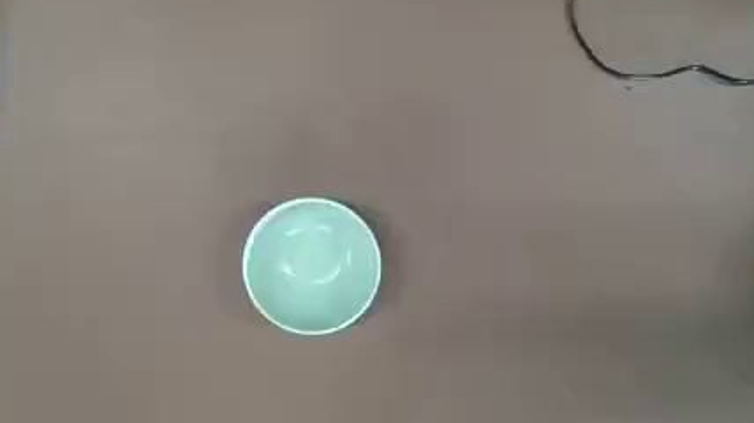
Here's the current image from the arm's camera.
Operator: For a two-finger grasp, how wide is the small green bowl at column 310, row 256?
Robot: Approximately 12.3 centimeters.
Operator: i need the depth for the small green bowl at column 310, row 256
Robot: Approximately 63.1 centimeters.
